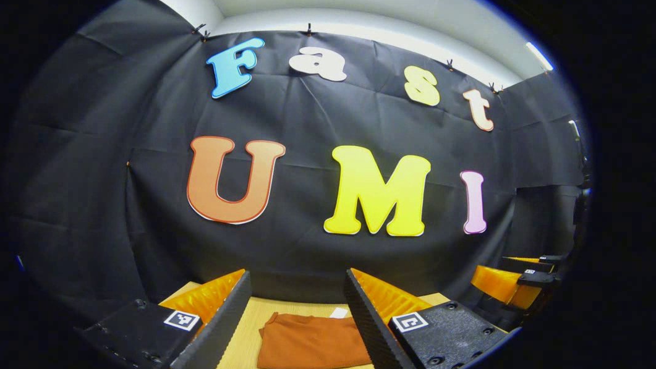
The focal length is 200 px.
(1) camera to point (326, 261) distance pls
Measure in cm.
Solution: Close to 51.1 cm.
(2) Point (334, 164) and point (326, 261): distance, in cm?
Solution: Looks like 30.5 cm.
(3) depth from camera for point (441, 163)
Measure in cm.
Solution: 59.4 cm or so.
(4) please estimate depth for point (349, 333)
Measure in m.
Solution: About 0.431 m from the camera.
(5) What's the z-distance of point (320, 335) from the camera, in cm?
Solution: Looks like 41.3 cm.
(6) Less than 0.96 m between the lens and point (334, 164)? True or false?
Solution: True.
